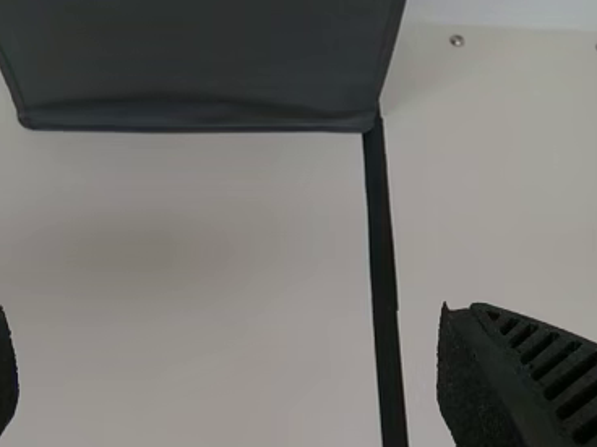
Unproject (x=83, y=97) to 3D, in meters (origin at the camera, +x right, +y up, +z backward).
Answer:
(-0.170, 0.098, -0.505)

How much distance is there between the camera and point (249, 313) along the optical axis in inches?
18.10

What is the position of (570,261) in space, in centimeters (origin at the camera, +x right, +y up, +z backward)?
(21.3, -3.1, -50.7)

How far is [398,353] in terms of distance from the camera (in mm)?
454

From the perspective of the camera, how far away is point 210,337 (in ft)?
1.469

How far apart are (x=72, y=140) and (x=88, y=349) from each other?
0.606ft

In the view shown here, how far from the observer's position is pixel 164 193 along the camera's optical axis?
506 millimetres

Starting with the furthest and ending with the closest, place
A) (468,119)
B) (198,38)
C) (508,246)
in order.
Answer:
1. (468,119)
2. (508,246)
3. (198,38)

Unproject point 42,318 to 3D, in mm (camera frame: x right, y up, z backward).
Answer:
(-183, -68, -445)

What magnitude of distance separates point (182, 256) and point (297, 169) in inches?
4.78

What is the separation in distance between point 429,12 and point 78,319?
420 millimetres

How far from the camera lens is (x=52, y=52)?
0.461m

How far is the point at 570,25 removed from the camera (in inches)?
24.97

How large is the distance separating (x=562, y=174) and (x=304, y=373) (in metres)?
0.284

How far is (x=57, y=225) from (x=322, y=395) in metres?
0.239

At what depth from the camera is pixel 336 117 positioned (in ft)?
1.780

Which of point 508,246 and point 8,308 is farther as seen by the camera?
point 508,246

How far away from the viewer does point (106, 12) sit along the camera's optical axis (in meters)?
0.425

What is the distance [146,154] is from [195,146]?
4.0 cm

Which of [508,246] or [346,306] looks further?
[508,246]

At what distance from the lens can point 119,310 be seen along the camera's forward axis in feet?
1.485

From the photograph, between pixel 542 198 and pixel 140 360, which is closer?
pixel 140 360

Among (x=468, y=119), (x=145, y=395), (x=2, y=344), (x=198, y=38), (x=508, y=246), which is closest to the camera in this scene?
(x=2, y=344)
